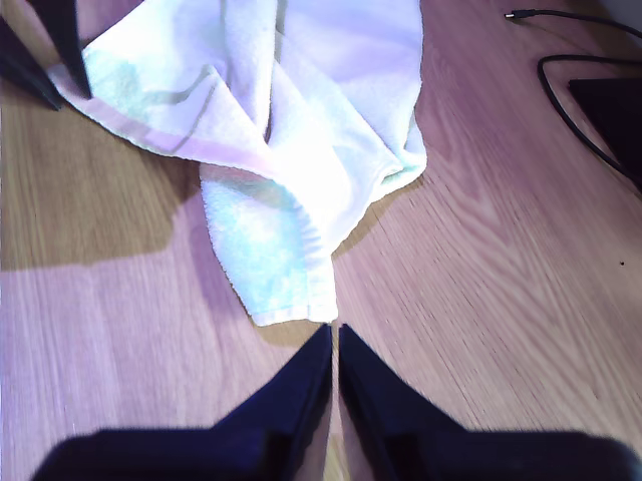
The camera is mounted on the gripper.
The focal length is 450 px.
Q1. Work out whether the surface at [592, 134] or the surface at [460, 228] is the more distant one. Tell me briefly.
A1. It's the surface at [592, 134].

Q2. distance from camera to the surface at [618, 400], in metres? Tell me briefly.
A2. It's roughly 0.258 meters from the lens.

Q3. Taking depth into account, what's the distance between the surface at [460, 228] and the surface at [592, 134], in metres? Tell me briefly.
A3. Just about 0.184 meters.

